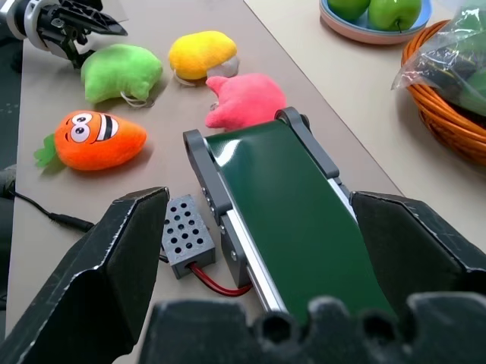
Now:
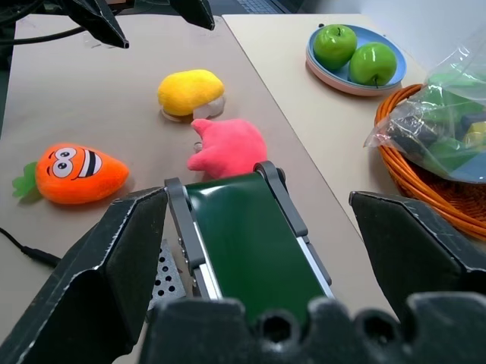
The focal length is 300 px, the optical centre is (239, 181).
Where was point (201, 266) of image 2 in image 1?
[229, 212]
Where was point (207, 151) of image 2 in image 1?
[225, 106]
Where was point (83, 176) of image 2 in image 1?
[101, 139]
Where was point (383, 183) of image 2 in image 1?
[415, 128]
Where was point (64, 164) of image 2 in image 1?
[82, 129]
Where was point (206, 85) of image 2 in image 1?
[218, 45]
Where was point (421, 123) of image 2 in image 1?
[456, 54]
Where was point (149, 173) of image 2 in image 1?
[167, 137]
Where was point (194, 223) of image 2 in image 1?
[218, 173]
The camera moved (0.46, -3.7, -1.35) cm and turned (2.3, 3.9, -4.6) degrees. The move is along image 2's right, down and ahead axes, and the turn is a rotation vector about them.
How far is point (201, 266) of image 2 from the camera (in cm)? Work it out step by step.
Same point in image 1: (229, 212)
Lens distortion: small
With the camera's turn undone = (229, 212) rotated by (-2.3, -3.9, 4.6) degrees = (205, 223)
Disparity in y = 223 - 266 = -43 px
Pixels from centre = 223 - 181 = 42 px
Depth = (focal length * move down - pixels from centre * move ahead) / disparity = (300 * (-3.7) - 42 * (-1.35)) / (-43) = (-1110 - (-56.7)) / (-43) = -1053.3 / (-43) = 24.5 cm
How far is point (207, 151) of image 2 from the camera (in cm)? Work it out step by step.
Same point in image 1: (225, 106)
Lens distortion: small
With the camera's turn undone = (225, 106) rotated by (-2.3, -3.9, 4.6) degrees = (210, 117)
Disparity in y = 117 - 151 = -34 px
Pixels from centre = 117 - 181 = -64 px
Depth = (focal length * move down - pixels from centre * move ahead) / disparity = (300 * (-3.7) - (-64) * (-1.35)) / (-34) = (-1110 - 86.4) / (-34) = -1196.4 / (-34) = 35.2 cm
